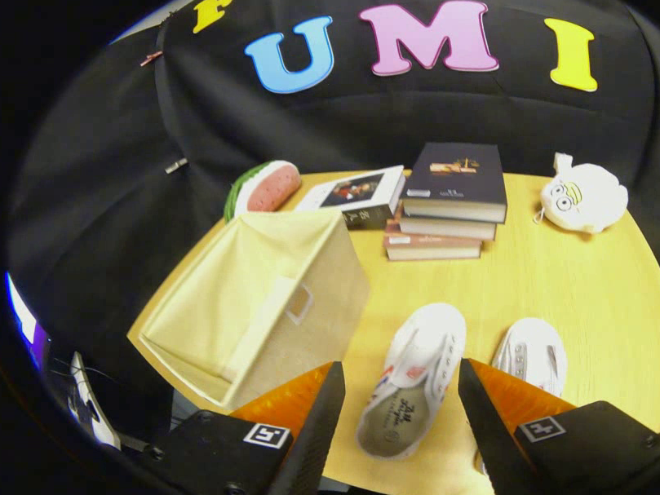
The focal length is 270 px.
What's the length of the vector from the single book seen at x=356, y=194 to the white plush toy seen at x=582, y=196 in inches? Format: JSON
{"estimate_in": 17.6}

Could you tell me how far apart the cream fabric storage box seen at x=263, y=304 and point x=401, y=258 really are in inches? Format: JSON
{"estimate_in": 10.5}

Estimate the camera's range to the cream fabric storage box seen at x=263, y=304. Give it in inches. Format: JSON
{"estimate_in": 18.5}

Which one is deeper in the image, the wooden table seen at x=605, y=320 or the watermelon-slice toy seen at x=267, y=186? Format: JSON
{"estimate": "watermelon-slice toy"}

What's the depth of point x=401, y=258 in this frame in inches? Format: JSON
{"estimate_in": 17.5}

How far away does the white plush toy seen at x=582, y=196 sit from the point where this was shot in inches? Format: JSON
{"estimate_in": 11.9}

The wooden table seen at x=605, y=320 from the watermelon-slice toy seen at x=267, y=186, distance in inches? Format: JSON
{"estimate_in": 30.9}

